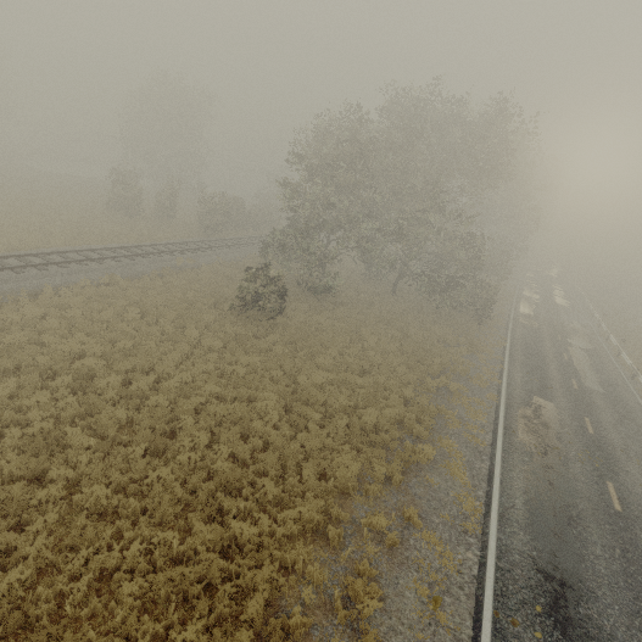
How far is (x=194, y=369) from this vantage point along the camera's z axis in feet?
48.6

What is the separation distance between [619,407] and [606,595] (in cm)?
1421

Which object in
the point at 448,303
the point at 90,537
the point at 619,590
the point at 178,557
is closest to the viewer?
the point at 90,537

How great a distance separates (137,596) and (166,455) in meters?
3.75

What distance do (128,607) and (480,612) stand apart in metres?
7.08

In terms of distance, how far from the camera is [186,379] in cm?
1379

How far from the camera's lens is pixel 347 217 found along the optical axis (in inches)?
923

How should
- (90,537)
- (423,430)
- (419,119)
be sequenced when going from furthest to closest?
1. (419,119)
2. (423,430)
3. (90,537)

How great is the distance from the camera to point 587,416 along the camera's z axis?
1873 cm

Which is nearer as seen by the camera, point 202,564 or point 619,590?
point 202,564

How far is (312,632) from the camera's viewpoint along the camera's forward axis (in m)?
7.75

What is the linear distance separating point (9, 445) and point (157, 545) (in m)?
4.78

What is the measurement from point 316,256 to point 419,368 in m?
8.65

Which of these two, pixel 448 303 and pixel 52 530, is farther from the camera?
pixel 448 303

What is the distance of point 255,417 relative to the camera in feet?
43.2

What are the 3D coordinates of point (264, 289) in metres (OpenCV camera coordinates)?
(-2.89, -1.69, 20.10)

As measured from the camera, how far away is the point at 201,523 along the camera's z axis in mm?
8767

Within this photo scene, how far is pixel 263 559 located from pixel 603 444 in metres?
15.2

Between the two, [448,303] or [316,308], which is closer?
[316,308]

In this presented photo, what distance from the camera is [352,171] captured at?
21.7m

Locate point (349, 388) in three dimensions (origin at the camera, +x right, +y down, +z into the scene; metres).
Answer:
(1.16, 2.70, 16.26)
